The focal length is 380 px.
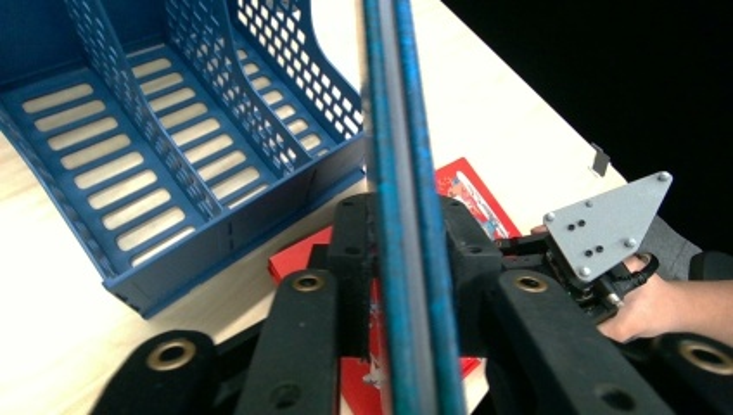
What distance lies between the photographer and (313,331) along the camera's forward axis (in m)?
0.06

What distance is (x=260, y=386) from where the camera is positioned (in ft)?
0.16

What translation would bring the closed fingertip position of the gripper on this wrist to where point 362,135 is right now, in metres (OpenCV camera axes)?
(-0.013, -0.069, 0.217)

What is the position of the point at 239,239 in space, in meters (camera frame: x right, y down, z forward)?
(-0.107, 0.028, 0.320)

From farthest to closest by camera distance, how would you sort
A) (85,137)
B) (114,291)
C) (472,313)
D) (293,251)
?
1. (85,137)
2. (293,251)
3. (114,291)
4. (472,313)

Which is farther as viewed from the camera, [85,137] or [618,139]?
[618,139]

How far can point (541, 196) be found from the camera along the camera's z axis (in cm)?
48.2

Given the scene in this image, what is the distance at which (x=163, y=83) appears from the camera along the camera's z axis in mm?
401

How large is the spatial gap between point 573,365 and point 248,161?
37.0 centimetres

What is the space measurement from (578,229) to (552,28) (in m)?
0.98

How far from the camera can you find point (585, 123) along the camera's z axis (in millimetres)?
1130

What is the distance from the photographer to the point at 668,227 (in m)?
1.40

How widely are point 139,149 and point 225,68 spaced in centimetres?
11.5

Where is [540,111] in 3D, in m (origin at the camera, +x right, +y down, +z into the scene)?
(0.261, -0.141, 0.554)

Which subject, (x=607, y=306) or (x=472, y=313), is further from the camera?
(x=607, y=306)

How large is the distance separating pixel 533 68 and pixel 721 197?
2.078ft

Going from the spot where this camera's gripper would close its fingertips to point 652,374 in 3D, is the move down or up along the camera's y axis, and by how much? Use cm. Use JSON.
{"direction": "down", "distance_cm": 2.0}

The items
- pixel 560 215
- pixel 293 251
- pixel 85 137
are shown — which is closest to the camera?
pixel 560 215

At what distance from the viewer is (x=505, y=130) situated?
517 millimetres

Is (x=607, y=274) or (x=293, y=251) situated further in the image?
(x=293, y=251)

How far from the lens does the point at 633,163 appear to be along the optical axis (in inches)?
43.99

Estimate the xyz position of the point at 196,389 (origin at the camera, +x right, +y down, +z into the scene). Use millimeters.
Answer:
(-24, 27, 54)

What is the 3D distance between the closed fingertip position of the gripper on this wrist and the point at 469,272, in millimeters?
37

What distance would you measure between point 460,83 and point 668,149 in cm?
84.1

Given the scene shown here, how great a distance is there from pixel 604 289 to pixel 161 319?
0.33 m

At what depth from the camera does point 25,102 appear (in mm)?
350

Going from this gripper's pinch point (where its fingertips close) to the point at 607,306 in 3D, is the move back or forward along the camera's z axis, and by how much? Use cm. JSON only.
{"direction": "forward", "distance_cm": 15.0}
